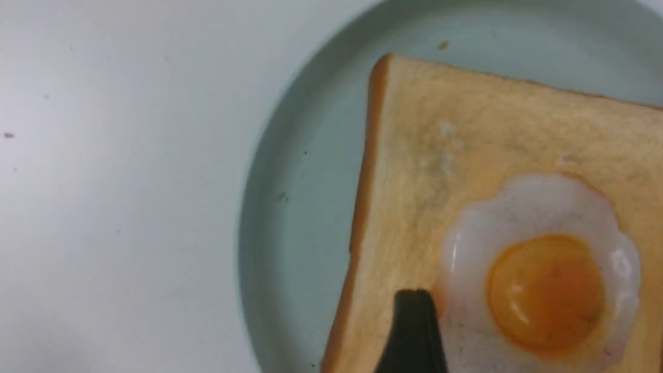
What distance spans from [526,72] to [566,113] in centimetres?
2.7

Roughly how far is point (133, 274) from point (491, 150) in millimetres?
128

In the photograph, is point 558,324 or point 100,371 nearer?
point 558,324

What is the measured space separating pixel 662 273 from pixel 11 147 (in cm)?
21.8

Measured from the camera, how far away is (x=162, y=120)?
192 millimetres

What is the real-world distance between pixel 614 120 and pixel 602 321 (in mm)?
67

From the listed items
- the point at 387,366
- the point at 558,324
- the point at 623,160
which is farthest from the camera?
the point at 623,160

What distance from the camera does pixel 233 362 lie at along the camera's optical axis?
19.3cm

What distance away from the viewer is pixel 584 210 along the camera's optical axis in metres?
0.17

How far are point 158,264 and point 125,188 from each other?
0.03 m

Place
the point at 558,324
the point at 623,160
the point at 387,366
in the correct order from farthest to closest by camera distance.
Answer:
the point at 623,160, the point at 558,324, the point at 387,366

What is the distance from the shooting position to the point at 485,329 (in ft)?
0.52

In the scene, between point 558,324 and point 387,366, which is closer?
point 387,366

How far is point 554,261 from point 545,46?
84 mm

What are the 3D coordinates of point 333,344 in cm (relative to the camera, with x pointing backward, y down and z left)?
(-18.3, 5.3, -0.1)

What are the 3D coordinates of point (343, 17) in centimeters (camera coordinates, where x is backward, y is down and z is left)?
(-19.8, -6.0, -0.4)

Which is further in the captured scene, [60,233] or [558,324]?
[60,233]

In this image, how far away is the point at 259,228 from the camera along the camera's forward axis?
18.8 cm

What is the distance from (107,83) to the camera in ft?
0.62

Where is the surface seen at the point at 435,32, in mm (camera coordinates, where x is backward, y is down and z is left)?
(-195, -54, -37)

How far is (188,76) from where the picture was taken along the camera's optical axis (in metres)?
0.19

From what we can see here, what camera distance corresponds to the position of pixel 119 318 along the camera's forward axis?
0.623 ft

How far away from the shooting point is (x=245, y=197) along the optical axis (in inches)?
6.97
